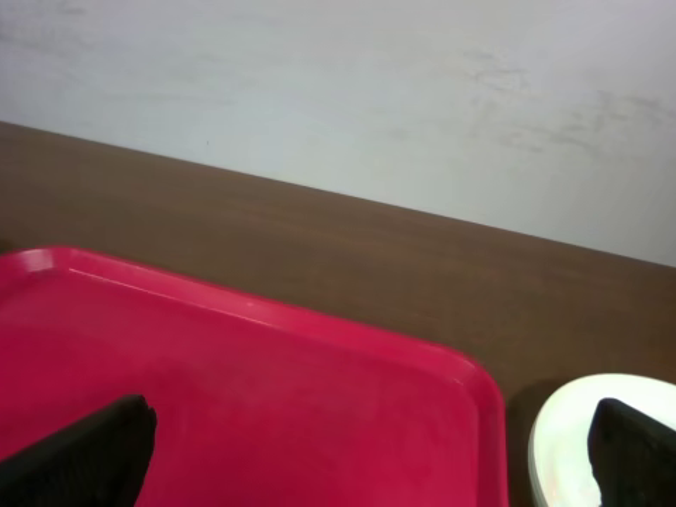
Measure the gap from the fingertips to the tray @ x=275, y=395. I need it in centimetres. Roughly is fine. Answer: 23
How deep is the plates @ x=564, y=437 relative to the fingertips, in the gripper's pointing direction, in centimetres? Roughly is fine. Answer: 15
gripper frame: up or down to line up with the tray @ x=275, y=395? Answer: down
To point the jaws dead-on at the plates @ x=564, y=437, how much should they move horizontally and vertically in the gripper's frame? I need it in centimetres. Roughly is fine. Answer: right 13, down 16
